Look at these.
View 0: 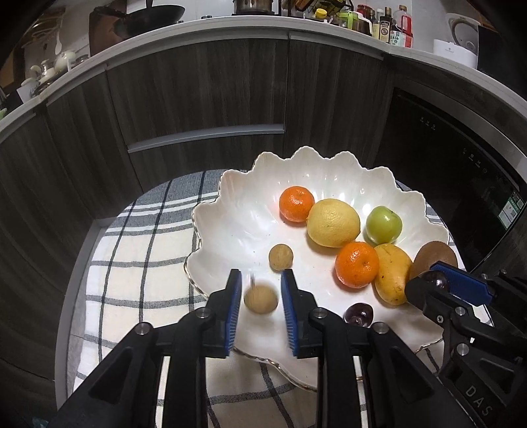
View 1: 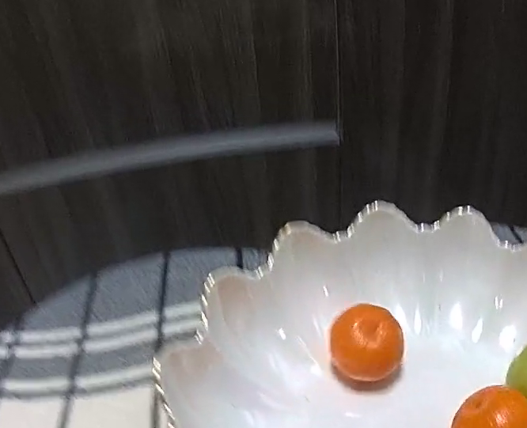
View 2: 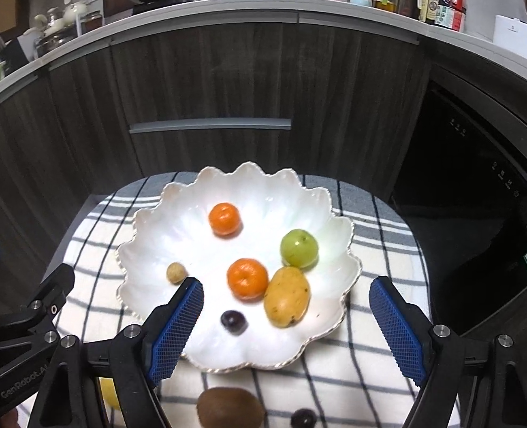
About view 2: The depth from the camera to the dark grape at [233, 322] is twenty-five centimetres.
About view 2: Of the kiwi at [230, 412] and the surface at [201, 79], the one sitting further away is the surface at [201, 79].
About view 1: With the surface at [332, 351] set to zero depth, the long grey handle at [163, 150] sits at forty-six centimetres.
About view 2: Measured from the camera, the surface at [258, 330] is twenty-six centimetres away.
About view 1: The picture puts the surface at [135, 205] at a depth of seventy-eight centimetres.
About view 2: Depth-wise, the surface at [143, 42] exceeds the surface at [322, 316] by thirty-two centimetres.
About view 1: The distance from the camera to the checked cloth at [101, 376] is thirty-one centimetres.
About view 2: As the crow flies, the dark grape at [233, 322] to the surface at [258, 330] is three centimetres.
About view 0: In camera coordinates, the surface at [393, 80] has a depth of forty-eight centimetres.
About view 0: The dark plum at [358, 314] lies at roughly sixteen centimetres from the camera.
